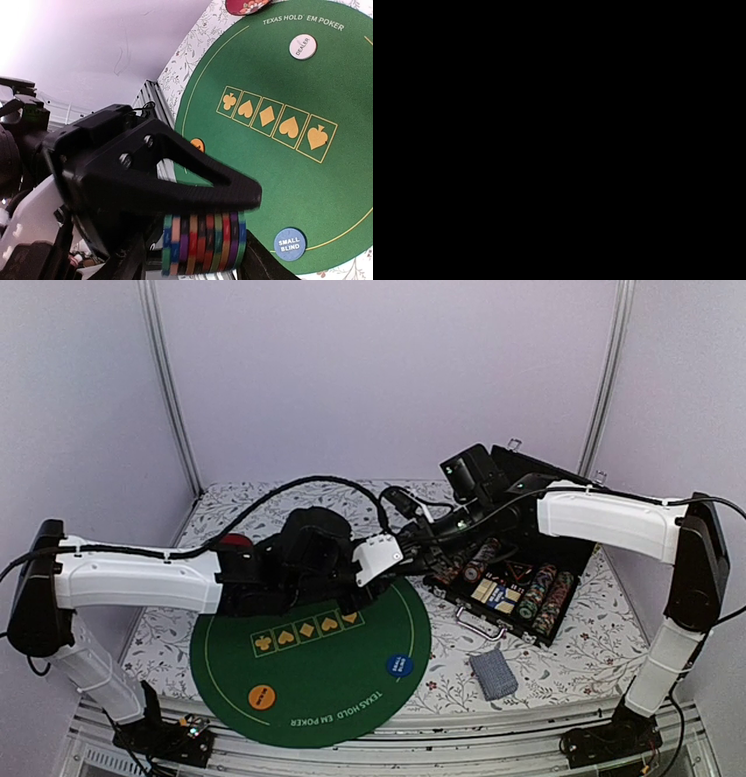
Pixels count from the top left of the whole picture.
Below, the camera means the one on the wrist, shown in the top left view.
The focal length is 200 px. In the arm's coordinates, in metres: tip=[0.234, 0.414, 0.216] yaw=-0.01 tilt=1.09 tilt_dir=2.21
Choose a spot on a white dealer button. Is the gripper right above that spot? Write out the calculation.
White dealer button: at (303, 46)
Where the gripper would land: (307, 210)
Error right in the picture ≈ 0.056 m (measured in the arm's xy plane; from this camera angle, the point appears left of the landing spot)
Error up in the picture ≈ 0.235 m
Picture right, in the arm's axes = (cos(yaw), sin(yaw)) = (cos(-0.01), sin(-0.01)) = (1.000, -0.010)
Picture up, in the arm's axes = (-sin(yaw), cos(yaw)) = (0.010, 1.000)
Move = error right × picture right + error up × picture up = 0.056 × (1.000, -0.010) + 0.235 × (0.010, 1.000) = (0.058, 0.234) m
Goal = tip + move = (0.234, 0.414) + (0.058, 0.234) = (0.292, 0.648) m
Distance to move = √(0.058² + 0.234²) = 0.241 m
Lined up (within 0.02 m)? 0.241 ≥ 0.02, so no
